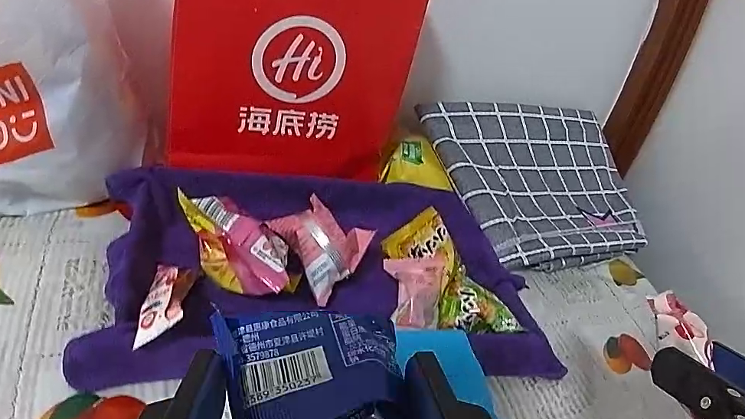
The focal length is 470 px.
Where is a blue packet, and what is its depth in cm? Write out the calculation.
Position in the image: (307, 375)
Opposite edges: (232, 415), (403, 380)
Apparent size = √((403 - 232)² + (415 - 380)²) = 175 px
Physical size ≈ 4.3 cm
Depth = focal length · physical size / apparent size = 470 · 4.3 / 175 = 11.5 cm
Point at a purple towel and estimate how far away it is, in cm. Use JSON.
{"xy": [99, 358], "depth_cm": 27.2}
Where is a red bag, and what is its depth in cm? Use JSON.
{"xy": [294, 27], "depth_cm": 37.1}
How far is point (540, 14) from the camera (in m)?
0.514
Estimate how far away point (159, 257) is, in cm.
37.5
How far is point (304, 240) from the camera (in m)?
0.377
